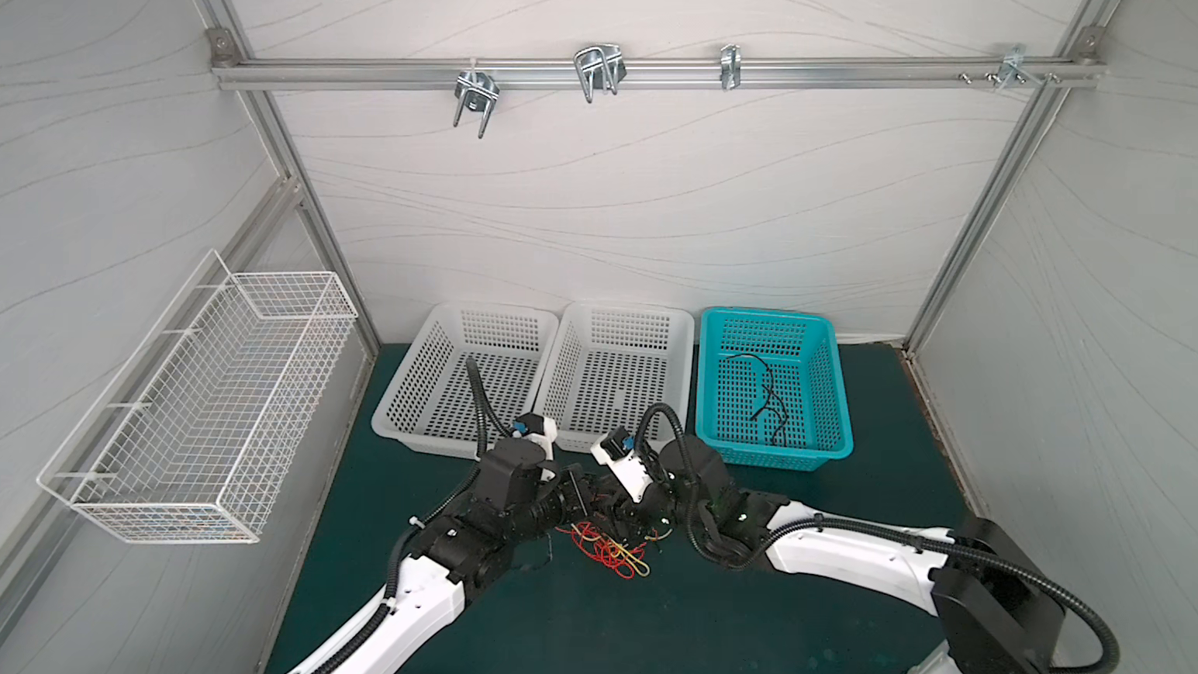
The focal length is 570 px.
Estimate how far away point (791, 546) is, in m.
0.583
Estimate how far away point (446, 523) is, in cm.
60.0
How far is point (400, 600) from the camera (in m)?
0.508
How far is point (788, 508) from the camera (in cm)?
62.1
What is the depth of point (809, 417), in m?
1.115
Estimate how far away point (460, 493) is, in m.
0.607
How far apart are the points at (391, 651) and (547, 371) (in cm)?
64.7
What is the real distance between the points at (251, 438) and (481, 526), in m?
0.255
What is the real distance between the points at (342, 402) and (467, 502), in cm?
69.2
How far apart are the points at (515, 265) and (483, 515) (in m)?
0.632
